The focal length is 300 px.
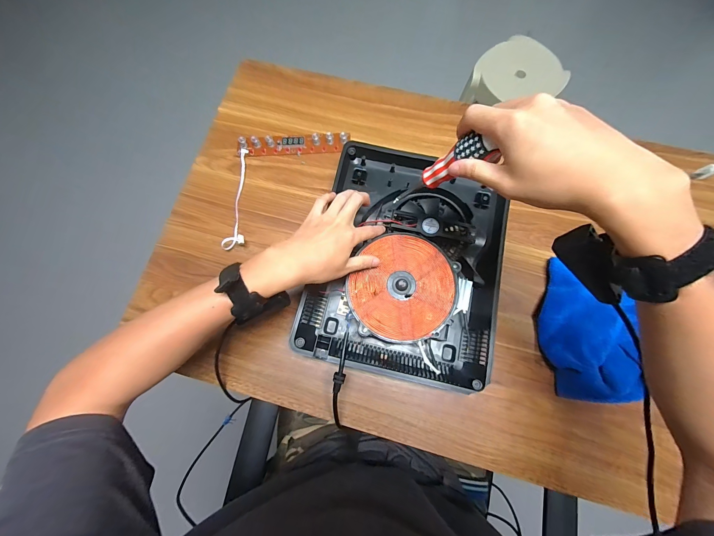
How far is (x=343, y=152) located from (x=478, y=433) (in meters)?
0.47

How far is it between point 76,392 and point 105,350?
41mm

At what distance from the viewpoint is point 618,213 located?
0.675ft

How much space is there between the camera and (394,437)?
1.416 ft

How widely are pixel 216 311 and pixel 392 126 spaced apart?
0.46m

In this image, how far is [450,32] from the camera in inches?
70.60

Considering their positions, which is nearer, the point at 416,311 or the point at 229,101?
the point at 416,311

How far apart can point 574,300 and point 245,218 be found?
0.53 metres

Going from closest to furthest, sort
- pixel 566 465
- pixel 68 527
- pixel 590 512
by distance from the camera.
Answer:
1. pixel 68 527
2. pixel 566 465
3. pixel 590 512

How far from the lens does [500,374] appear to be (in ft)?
1.46

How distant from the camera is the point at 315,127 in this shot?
57.3 centimetres

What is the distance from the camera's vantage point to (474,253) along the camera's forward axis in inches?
18.48

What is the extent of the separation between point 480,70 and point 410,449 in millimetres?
1065

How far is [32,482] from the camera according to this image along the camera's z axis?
23.8 cm

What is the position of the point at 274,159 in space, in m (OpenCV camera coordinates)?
(-0.150, -0.198, 0.546)

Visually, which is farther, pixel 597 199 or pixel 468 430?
pixel 468 430

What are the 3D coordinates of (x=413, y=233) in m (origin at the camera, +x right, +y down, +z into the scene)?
(0.086, -0.053, 0.459)

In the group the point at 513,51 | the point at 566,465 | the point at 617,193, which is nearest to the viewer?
the point at 617,193

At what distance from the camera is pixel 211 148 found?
0.55 meters

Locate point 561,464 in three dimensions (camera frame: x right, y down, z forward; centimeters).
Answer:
(28.7, 27.5, 42.0)

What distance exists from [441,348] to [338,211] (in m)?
0.25

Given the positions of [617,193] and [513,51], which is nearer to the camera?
[617,193]

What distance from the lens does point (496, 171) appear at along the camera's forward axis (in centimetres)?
25.8
